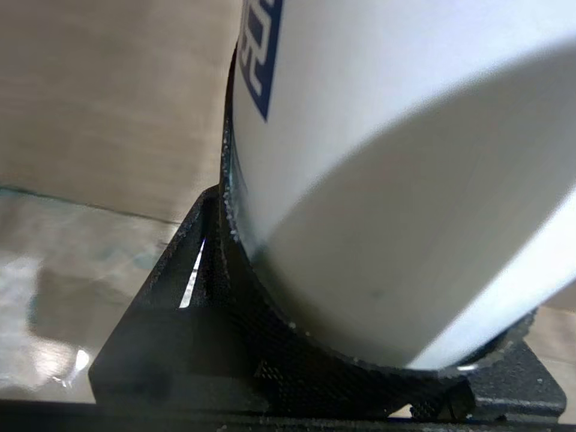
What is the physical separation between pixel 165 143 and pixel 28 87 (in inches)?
4.32

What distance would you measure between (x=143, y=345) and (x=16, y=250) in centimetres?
35.9

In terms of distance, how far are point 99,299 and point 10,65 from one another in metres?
0.210

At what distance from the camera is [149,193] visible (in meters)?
0.386

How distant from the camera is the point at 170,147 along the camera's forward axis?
0.336 m

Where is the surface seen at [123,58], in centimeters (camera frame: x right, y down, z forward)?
(-11.8, -11.2, 26.8)

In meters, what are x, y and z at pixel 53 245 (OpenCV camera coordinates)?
(-0.231, 0.029, 0.367)

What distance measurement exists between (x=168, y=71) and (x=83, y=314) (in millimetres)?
231

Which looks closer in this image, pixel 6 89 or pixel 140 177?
pixel 6 89

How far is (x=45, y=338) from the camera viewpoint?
0.321 metres

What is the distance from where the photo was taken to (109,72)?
0.907 feet

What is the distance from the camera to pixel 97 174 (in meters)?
0.362

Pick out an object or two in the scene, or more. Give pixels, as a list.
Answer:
- white cleaner bottle (423, 180)

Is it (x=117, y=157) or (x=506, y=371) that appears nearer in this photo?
(x=506, y=371)

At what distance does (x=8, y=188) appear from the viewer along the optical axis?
37.5 cm

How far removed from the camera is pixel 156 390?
0.067 metres

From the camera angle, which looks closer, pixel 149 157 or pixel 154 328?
pixel 154 328

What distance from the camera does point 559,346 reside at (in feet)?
1.784
